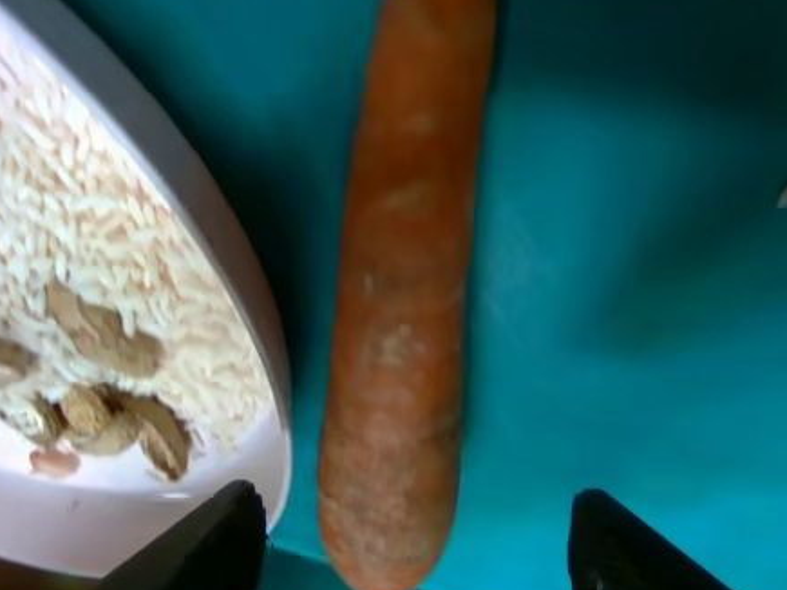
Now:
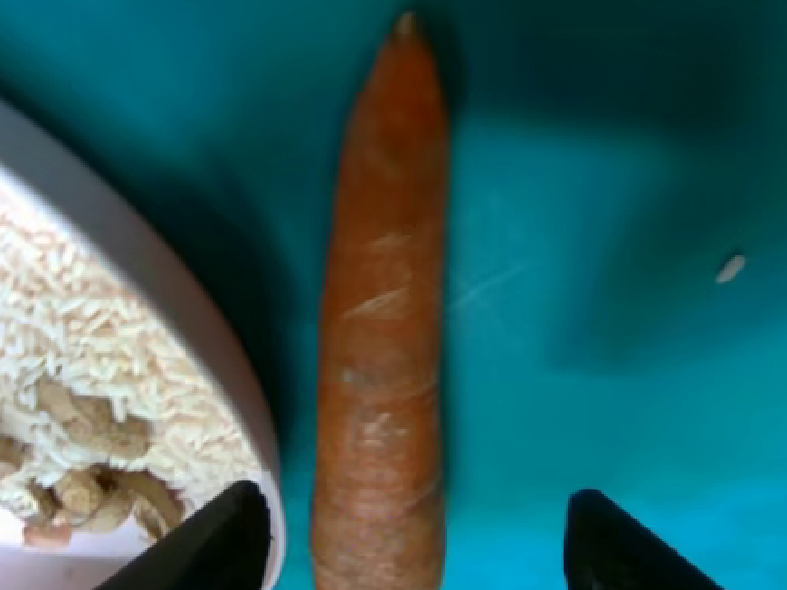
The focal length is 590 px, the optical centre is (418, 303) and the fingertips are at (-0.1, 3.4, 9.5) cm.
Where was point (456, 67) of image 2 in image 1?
out of view
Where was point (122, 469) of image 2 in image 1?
[129, 392]
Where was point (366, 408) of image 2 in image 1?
[385, 319]
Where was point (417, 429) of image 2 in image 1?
[438, 348]
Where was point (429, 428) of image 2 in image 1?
[451, 349]
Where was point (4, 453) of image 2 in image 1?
[10, 358]
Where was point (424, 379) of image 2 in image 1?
[447, 290]
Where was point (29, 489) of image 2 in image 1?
[35, 404]
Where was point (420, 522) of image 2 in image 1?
[434, 455]
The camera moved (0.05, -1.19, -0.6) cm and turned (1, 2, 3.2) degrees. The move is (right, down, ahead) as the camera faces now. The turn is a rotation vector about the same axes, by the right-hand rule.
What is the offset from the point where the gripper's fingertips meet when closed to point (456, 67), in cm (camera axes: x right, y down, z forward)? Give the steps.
Match in image 1: out of view, so can't triangulate
Depth by eye ≈ 7.6 cm
Right of the camera = (x - centre x) * depth / focal length = (456 - 418) * 7.6 / 590 = 0.5 cm
Down from the camera = (y - centre y) * depth / focal length = (67 - 303) * 7.6 / 590 = -3.0 cm
Offset = (right, down, depth) - fingertips = (0.5, -3.0, 7.6) - (-0.1, 3.4, 9.5) = (0.6, -6.4, -1.9) cm
Between the fingers? no
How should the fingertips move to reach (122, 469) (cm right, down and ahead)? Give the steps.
Match in image 1: (129, 392)
Lens distortion: small
Without the rotation = (129, 392) rotated by (-1, -2, -3.2) degrees = (108, 421)
Parallax in y = 421 - 469 = -48 px
Pixels from centre = 421 - 303 = 118 px
Depth = (focal length * move down - pixels from centre * move ahead) / parallax = (590 * (-1.19) - 118 * (-0.6)) / (-48) = (-702.1 - (-70.8)) / (-48) = -631.3 / (-48) = 13.2 cm
Right of the camera = (x - centre x) * depth / focal length = (122 - 418) * 13.2 / 590 = -6.6 cm
Down from the camera = (y - centre y) * depth / focal length = (469 - 303) * 13.2 / 590 = 3.7 cm
Offset = (right, down, depth) - fingertips = (-6.6, 3.7, 13.2) - (-0.1, 3.4, 9.5) = (-6.5, 0.3, 3.7) cm
Between the fingers? no
